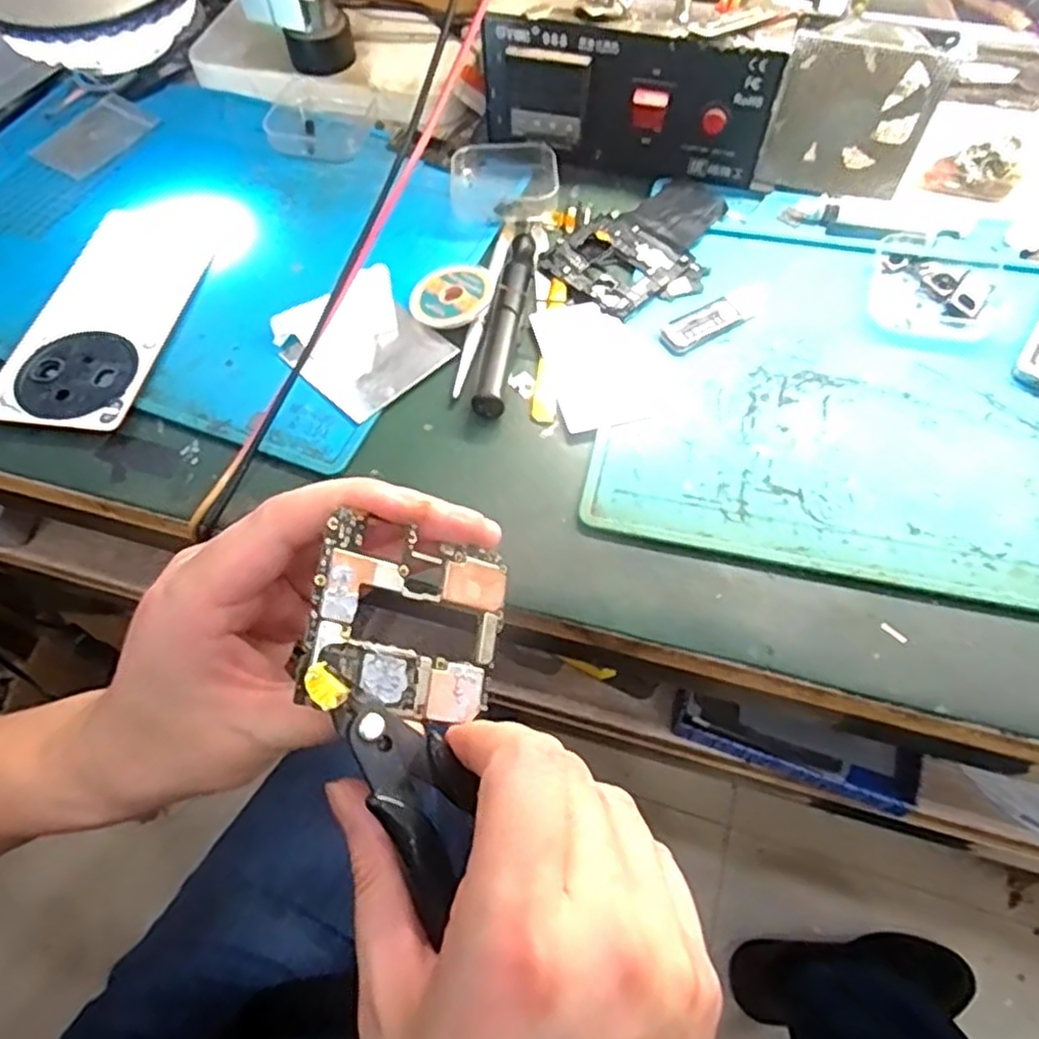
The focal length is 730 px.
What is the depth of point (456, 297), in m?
0.385
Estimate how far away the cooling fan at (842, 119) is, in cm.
39.6
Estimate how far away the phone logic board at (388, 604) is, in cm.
22.1
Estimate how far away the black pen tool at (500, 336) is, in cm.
38.2
